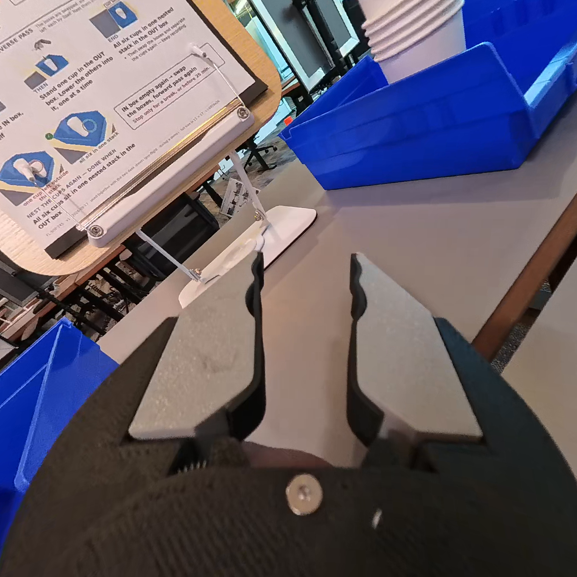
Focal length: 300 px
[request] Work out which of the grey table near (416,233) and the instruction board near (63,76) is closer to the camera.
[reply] grey table
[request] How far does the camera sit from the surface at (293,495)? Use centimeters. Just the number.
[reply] 5.2
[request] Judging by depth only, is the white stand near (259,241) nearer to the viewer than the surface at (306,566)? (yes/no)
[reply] no
